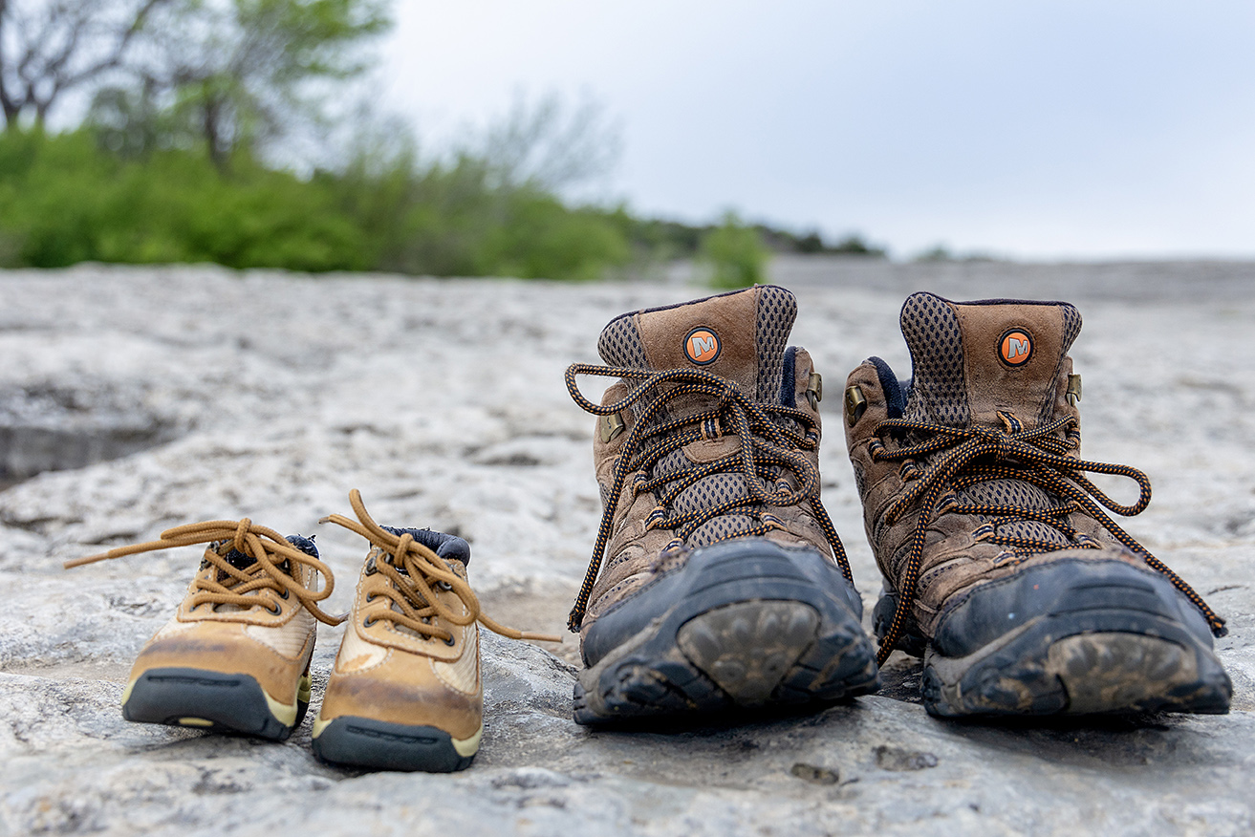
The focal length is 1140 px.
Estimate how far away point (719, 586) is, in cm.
38.8
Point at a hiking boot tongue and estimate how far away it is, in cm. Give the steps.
Location: (710, 337)
Opposite edges: (597, 343), (786, 337)
Span in pixels = √((786 − 597)² + (343 − 337)²) = 189 px
True span ≈ 8.6 cm
Depth = focal length × true span ÷ span in pixels = 1140 × 8.6 ÷ 189 = 51.9 cm
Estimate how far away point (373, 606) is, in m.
0.447
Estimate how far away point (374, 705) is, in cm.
40.8
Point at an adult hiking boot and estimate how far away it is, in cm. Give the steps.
Location: (713, 520)
Opposite edges: (702, 301), (721, 712)
Span in pixels = √((721 − 702)² + (712 − 301)²) = 411 px
True span ≈ 17.3 cm
Depth = focal length × true span ÷ span in pixels = 1140 × 17.3 ÷ 411 = 48.0 cm
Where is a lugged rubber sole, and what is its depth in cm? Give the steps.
Location: (734, 650)
Opposite edges: (576, 685), (857, 623)
Span in pixels = √((857 − 576)² + (685 − 623)²) = 288 px
True span ≈ 9.8 cm
Depth = focal length × true span ÷ span in pixels = 1140 × 9.8 ÷ 288 = 38.8 cm
